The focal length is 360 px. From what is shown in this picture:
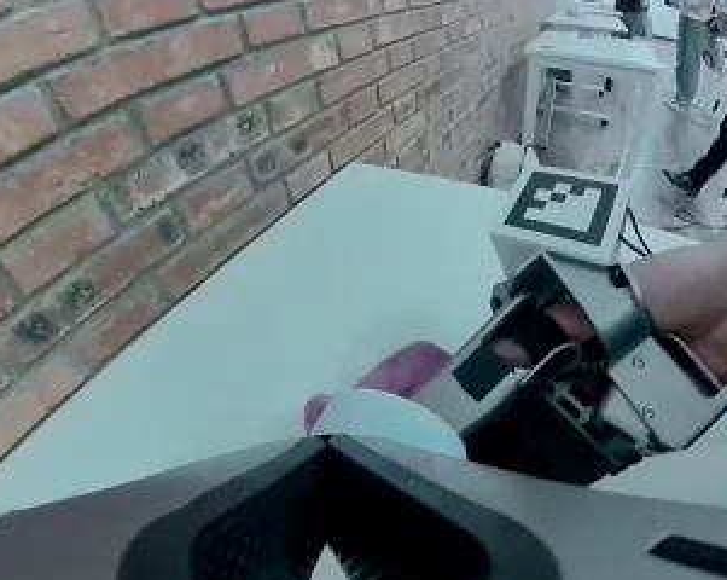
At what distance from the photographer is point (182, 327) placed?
39.9 cm

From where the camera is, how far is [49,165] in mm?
247

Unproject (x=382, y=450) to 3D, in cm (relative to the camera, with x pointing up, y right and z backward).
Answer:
(-4.5, 0.6, -10.0)

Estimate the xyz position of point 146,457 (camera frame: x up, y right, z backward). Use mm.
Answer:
(-161, -198, -291)

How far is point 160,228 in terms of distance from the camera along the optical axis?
0.371 metres

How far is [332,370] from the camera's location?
1.182 feet

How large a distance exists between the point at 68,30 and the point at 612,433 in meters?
0.482

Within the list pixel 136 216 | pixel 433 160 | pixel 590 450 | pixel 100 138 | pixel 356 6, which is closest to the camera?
pixel 590 450

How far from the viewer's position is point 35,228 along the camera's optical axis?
252 mm

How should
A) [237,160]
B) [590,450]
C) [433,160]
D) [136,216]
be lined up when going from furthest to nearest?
[433,160], [237,160], [136,216], [590,450]

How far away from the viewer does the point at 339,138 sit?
609mm

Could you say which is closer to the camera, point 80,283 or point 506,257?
point 506,257

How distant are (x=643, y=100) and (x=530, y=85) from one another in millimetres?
566

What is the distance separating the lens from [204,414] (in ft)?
1.069

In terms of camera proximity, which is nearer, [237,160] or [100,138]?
[100,138]

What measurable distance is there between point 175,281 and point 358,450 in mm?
390

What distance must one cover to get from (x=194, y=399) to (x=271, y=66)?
0.428m

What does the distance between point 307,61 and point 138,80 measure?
0.275 meters

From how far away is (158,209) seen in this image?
14.23 inches

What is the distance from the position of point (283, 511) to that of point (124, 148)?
368mm

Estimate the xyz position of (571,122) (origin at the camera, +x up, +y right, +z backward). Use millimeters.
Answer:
(1262, 1633, -2504)

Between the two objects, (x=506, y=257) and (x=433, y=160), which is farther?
(x=433, y=160)

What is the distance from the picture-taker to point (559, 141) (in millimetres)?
2319
